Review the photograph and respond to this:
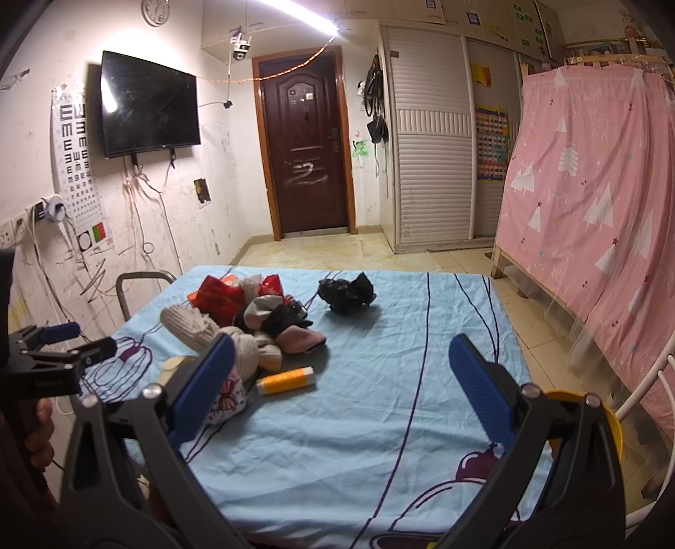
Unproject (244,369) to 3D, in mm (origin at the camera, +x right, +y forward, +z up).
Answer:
(-93, 222, -98)

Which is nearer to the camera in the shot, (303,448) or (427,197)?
(303,448)

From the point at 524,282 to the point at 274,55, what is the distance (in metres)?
2.95

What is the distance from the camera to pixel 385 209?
2.39 m

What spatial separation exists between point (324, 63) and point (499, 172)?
2044mm

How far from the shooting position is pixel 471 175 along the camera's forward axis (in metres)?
1.95

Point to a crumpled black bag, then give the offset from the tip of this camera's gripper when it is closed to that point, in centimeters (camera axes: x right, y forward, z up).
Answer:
(347,292), offset (0.6, 19.5, 0.4)

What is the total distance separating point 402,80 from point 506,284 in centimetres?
174.5

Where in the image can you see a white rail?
(650, 380)

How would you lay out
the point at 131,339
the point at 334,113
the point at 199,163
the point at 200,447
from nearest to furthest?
the point at 200,447
the point at 131,339
the point at 199,163
the point at 334,113

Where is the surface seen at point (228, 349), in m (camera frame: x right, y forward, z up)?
(-0.049, 0.101, -0.036)

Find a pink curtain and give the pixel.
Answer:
[591, 190]

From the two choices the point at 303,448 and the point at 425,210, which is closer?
the point at 303,448

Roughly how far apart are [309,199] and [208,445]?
270.0 centimetres

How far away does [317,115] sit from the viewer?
7.716 feet

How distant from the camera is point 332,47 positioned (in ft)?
6.27

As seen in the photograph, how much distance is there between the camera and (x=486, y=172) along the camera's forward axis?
1.97 m

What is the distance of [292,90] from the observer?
7.236 ft

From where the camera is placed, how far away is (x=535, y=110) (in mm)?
1083

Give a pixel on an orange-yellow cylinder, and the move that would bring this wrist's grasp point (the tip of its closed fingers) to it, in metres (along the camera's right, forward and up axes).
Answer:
[286,380], offset (-0.054, 0.099, -0.073)

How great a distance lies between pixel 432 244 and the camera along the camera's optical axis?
2.22 metres
